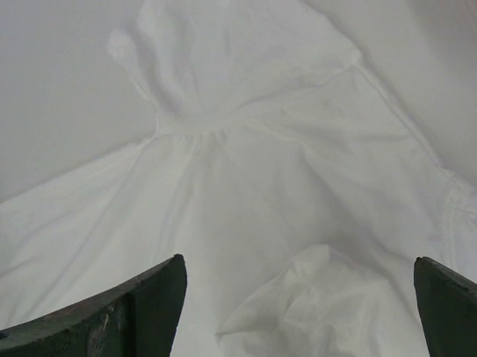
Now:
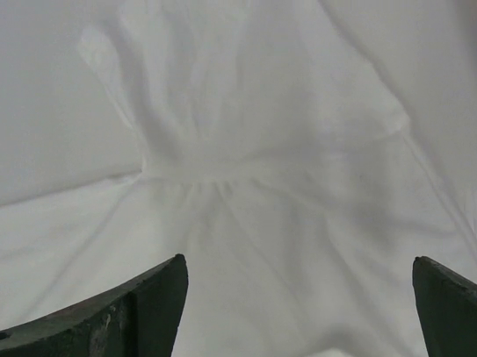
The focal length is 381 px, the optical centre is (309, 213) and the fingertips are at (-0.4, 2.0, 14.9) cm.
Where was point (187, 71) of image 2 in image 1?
[187, 50]
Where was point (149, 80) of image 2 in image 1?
[160, 61]
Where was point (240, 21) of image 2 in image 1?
[225, 7]
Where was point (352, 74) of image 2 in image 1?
[312, 28]
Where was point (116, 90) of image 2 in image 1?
[135, 73]
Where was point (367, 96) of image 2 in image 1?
[326, 42]
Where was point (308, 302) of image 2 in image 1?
[293, 218]
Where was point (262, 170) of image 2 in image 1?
[249, 115]
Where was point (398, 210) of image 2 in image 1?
[359, 127]
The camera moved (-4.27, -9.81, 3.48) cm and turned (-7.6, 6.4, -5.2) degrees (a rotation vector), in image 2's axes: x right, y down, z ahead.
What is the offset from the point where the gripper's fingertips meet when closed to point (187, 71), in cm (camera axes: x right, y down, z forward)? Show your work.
Same point in image 1: (187, 50)
Lens distortion: small
With the camera's turn undone = (187, 50) rotated by (7.6, -6.4, 5.2) degrees = (147, -37)
Disparity in y = -37 - 71 = -108 px
Pixels from centre = -37 - 213 = -250 px
Depth = (focal length * move down - pixels from centre * move ahead) / disparity = (381 * (-9.81) - (-250) * 3.48) / (-108) = (-3737.61 - (-870)) / (-108) = -2867.61 / (-108) = 26.6 cm
Right of the camera = (x - centre x) * depth / focal length = (187 - 309) * 26.6 / 381 = -8.5 cm
Down from the camera = (y - centre y) * depth / focal length = (71 - 213) * 26.6 / 381 = -9.9 cm
Offset = (right, down, depth) - fingertips = (-8.5, -9.9, 26.6) - (-0.4, 2.0, 14.9) = (-8.1, -11.9, 11.7) cm
Between the fingers? no
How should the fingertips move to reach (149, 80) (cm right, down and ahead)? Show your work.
Same point in image 1: (160, 61)
Lens distortion: small
With the camera's turn undone = (160, 61) rotated by (7.6, -6.4, 5.2) degrees = (115, -28)
Disparity in y = -28 - 80 = -108 px
Pixels from centre = -28 - 213 = -241 px
Depth = (focal length * move down - pixels from centre * move ahead) / disparity = (381 * (-9.81) - (-241) * 3.48) / (-108) = (-3737.61 - (-838.68)) / (-108) = -2898.93 / (-108) = 26.8 cm
Right of the camera ~ -11.4 cm
Down from the camera ~ -9.5 cm
Offset = (right, down, depth) - fingertips = (-11.4, -9.5, 26.8) - (-0.4, 2.0, 14.9) = (-11.0, -11.5, 11.9) cm
Between the fingers? no
